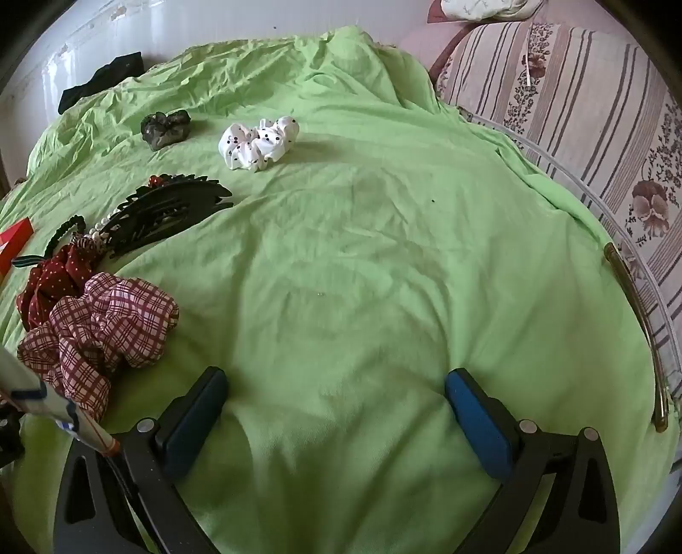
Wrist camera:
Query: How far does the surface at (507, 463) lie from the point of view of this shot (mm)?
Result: roughly 51mm
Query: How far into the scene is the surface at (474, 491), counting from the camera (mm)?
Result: roughly 64mm
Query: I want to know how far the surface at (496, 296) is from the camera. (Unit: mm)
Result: roughly 135mm
